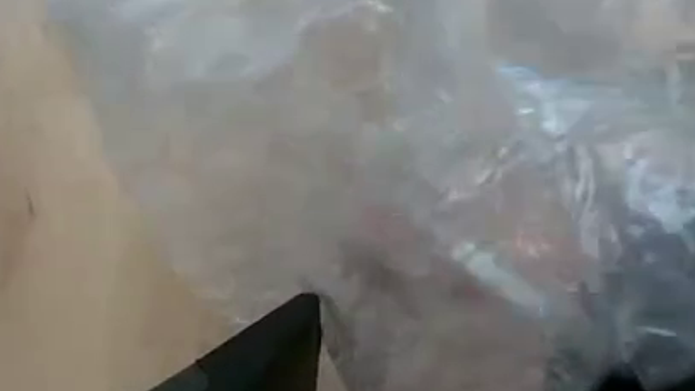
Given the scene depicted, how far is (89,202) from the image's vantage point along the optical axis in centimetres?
17.1

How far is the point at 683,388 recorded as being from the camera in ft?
0.21

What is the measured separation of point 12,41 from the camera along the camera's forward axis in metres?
0.19

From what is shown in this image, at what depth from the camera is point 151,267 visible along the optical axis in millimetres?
163

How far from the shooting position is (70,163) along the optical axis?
17.7 cm

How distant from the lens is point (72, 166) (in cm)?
17.6

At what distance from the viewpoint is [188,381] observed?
6.9cm

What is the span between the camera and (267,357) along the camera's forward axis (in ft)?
0.25

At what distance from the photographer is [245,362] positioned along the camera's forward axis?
7.4 cm
